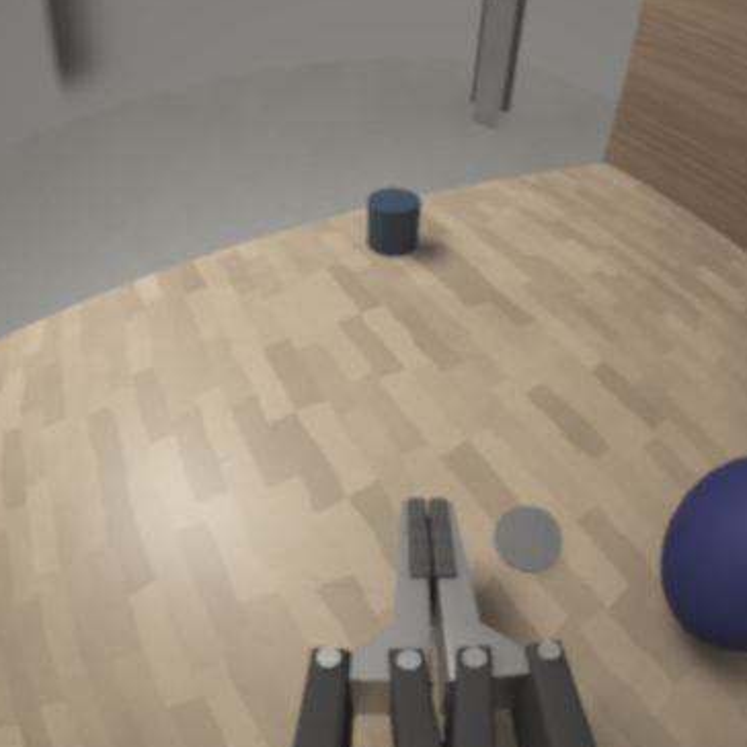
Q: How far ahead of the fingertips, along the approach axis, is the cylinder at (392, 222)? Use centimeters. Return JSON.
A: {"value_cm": 15.3}
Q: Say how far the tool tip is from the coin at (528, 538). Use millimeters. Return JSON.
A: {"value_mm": 45}
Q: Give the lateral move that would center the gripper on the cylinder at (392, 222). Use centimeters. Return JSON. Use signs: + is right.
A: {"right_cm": -1.0}
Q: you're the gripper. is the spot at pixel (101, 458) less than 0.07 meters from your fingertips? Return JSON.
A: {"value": false}
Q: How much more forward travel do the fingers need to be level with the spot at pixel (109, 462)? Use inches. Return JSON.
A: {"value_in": 1.2}
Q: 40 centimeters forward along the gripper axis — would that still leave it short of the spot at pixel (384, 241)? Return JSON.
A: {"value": false}
